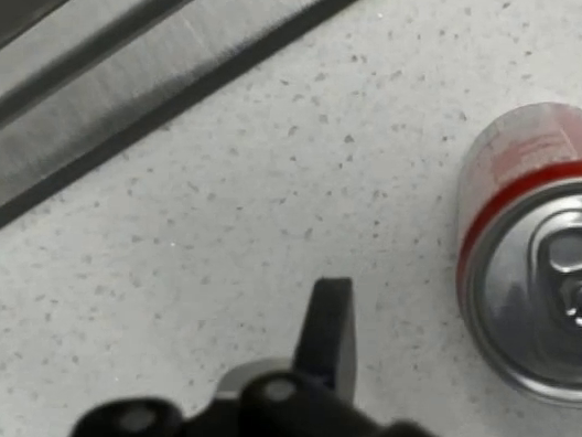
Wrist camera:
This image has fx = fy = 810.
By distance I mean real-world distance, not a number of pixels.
The straight-line distance between the spot at pixel 163,359 and the spot at pixel 241,177 is 77 millimetres.
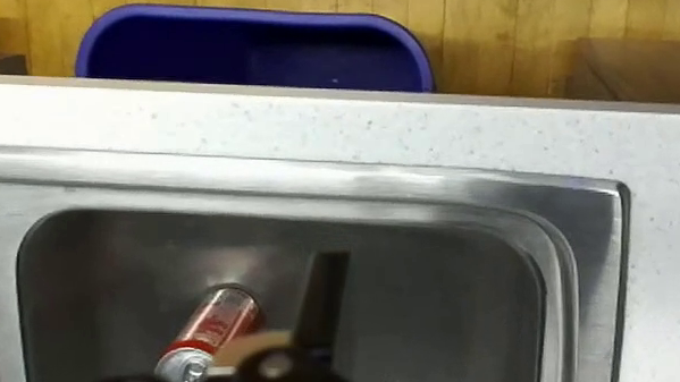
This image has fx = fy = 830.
The straight-line distance between the spot at pixel 250,65 and the spot at pixel 550,247 is 643 millimetres.
